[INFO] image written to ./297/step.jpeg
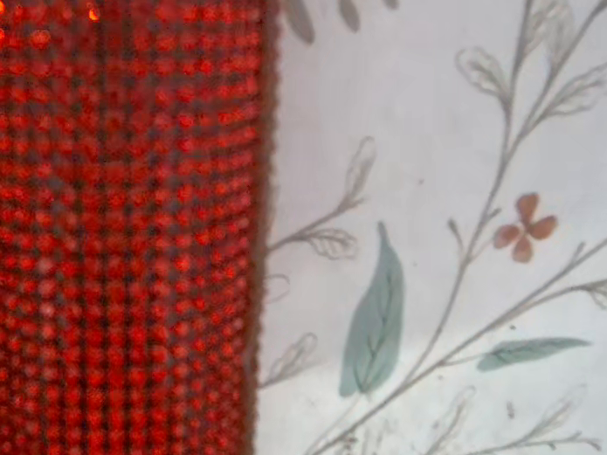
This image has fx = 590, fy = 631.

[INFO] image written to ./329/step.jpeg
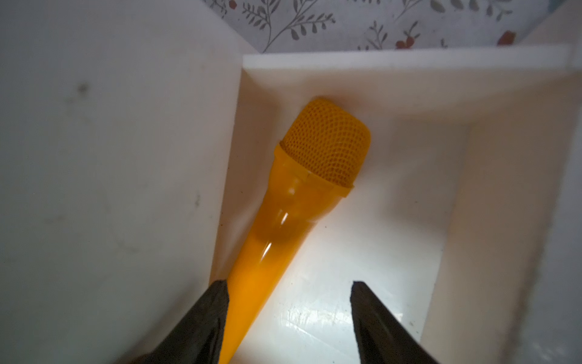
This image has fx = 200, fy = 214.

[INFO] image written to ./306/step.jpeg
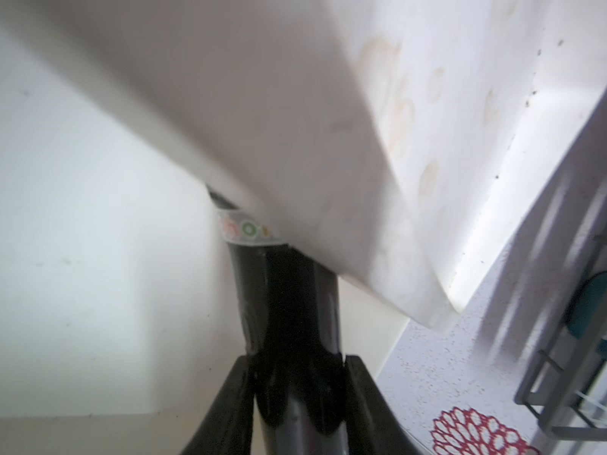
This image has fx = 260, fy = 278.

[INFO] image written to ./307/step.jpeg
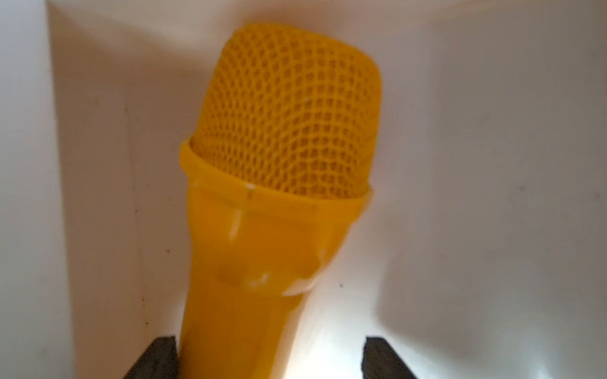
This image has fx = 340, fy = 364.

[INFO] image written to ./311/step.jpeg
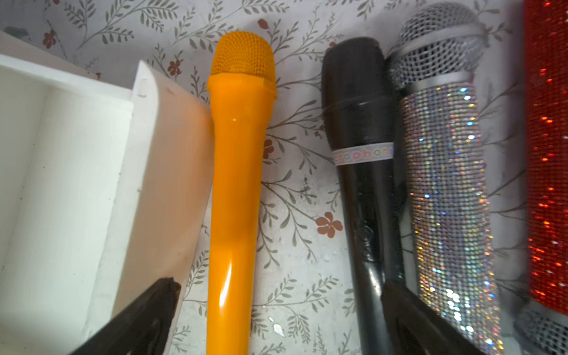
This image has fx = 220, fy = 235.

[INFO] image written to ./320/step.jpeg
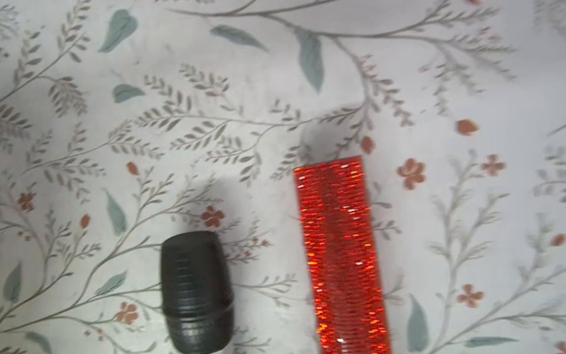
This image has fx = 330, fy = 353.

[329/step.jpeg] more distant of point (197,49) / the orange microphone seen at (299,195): orange microphone seen at (299,195)
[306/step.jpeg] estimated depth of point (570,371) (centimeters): 30
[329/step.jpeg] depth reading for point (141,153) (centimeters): 6
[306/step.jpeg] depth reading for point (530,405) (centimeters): 36
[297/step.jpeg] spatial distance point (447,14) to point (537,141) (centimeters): 3
